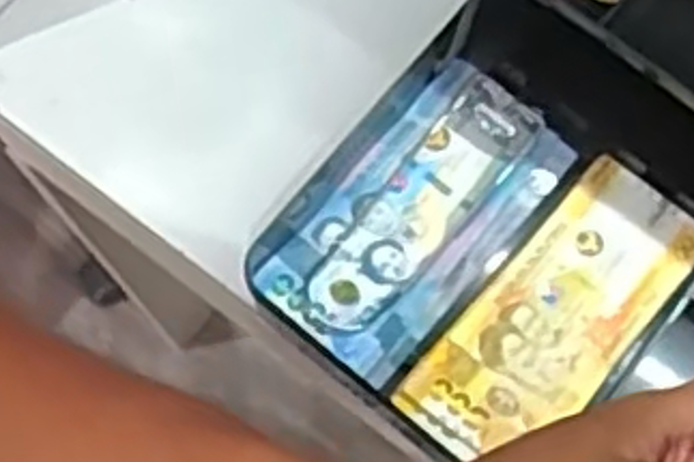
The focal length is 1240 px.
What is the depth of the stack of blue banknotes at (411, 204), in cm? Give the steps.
Edge pixels: (524, 102), (305, 337)
True span: about 15.5 cm
Span in pixels = sqrt((524 - 305)^2 + (337 - 102)^2) = 321 px
Depth = focal length * true span / span in pixels = 1240 * 15.5 / 321 = 59.9 cm
